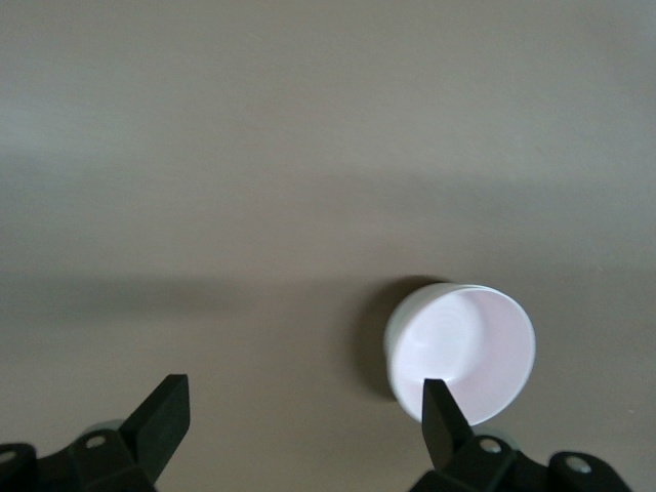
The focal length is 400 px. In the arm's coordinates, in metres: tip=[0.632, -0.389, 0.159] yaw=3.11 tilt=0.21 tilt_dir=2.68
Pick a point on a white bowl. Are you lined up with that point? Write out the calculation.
White bowl: pixel (465, 335)
Going straight down, the gripper lands at: (281, 296)
Error right in the image ≈ 0.153 m
Error up in the image ≈ -0.042 m
Image right, in the arm's axes = (cos(yaw), sin(yaw)) = (cos(3.11), sin(3.11)) = (-1.000, 0.032)
Image up, in the arm's axes = (-sin(yaw), cos(yaw)) = (-0.032, -1.000)
Move = error right × image right + error up × image up = 0.153 × (-1.000, 0.032) + (-0.042) × (-0.032, -1.000) = (-0.152, 0.047) m
Goal = tip + move = (0.632, -0.389) + (-0.152, 0.047) = (0.480, -0.342) m
Length of the move = √((-0.152)² + 0.047²) = 0.159 m
Lined up (within 0.02 m)? 0.159 ≥ 0.02, so no
